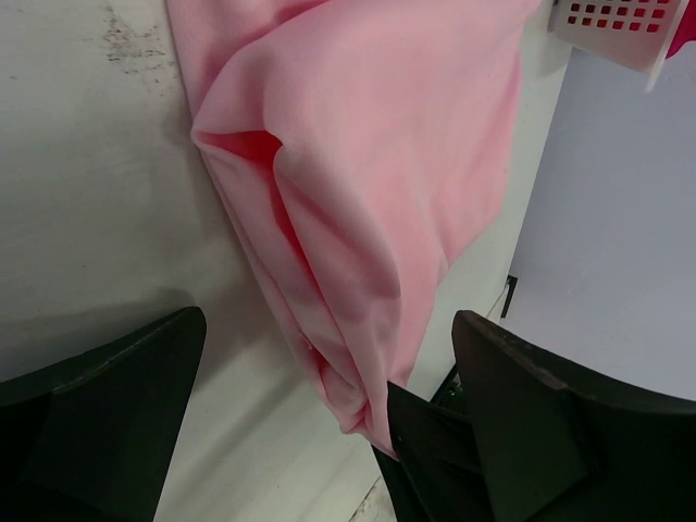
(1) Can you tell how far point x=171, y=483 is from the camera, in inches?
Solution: 6.7
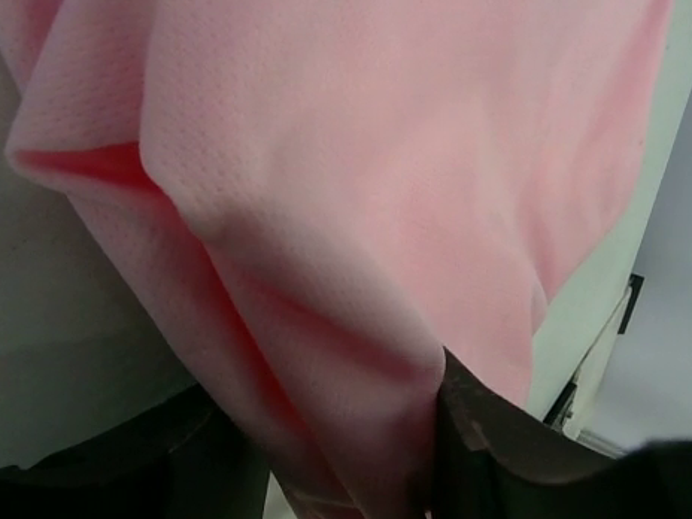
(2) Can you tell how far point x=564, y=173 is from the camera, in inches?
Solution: 9.3
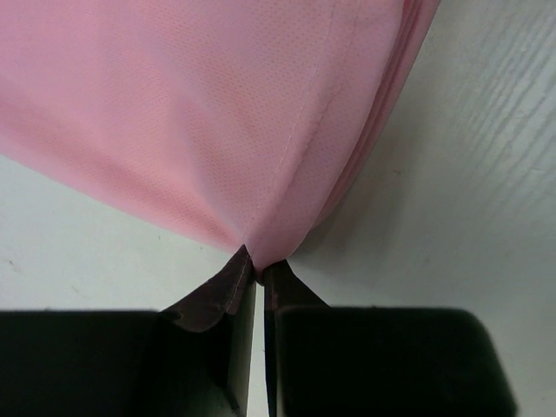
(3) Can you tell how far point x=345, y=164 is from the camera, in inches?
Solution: 4.7
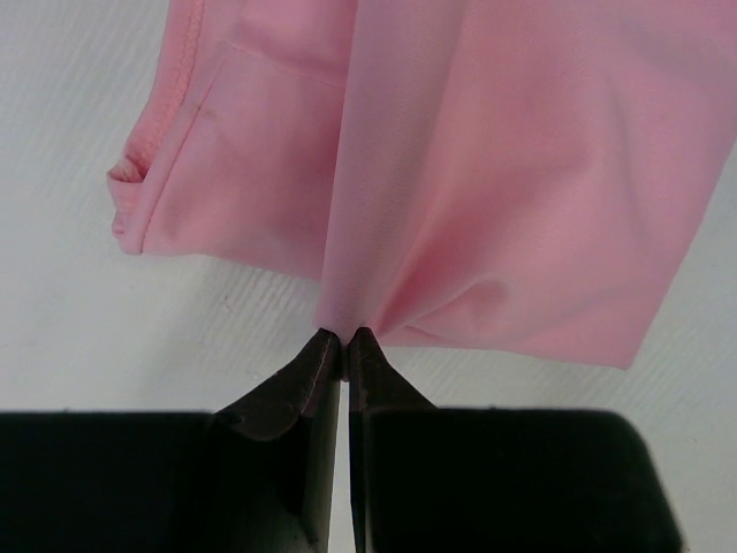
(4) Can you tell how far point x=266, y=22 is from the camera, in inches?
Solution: 6.4
